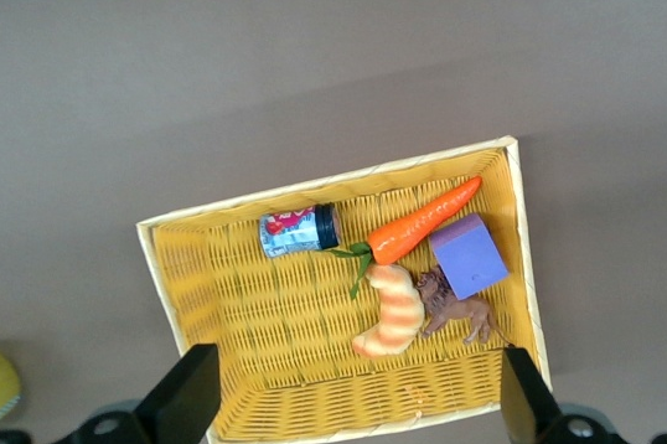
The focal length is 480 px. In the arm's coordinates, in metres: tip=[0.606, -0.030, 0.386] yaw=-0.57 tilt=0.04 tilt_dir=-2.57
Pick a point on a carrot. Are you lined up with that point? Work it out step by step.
Carrot: at (396, 239)
Spot straight below the gripper: (389, 187)
Offset right in the image ≈ 0.005 m
Offset up in the image ≈ -0.055 m
Image right, in the arm's axes = (cos(yaw), sin(yaw)) = (cos(-0.57), sin(-0.57)) = (0.842, -0.540)
Image up, in the arm's axes = (-sin(yaw), cos(yaw)) = (0.540, 0.842)
Move = offset right × image right + offset up × image up = 0.005 × (0.842, -0.540) + (-0.055) × (0.540, 0.842) = (-0.025, -0.049) m
New position = tip + move = (0.606, -0.030) + (-0.025, -0.049) = (0.581, -0.079) m
Length of the move = √((-0.025)² + (-0.049)²) = 0.055 m
Lined up (within 0.02 m)? 0.055 ≥ 0.02, so no
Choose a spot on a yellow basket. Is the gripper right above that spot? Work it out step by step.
Yellow basket: at (283, 320)
Spot straight below the gripper: (389, 187)
Offset right in the image ≈ -0.129 m
Offset up in the image ≈ -0.161 m
Image right, in the arm's axes = (cos(yaw), sin(yaw)) = (cos(-0.57), sin(-0.57)) = (0.842, -0.540)
Image up, in the arm's axes = (-sin(yaw), cos(yaw)) = (0.540, 0.842)
Move = offset right × image right + offset up × image up = -0.129 × (0.842, -0.540) + (-0.161) × (0.540, 0.842) = (-0.196, -0.066) m
New position = tip + move = (0.606, -0.030) + (-0.196, -0.066) = (0.410, -0.096) m
Length of the move = √((-0.196)² + (-0.066)²) = 0.207 m
Lined up (within 0.02 m)? 0.207 ≥ 0.02, so no
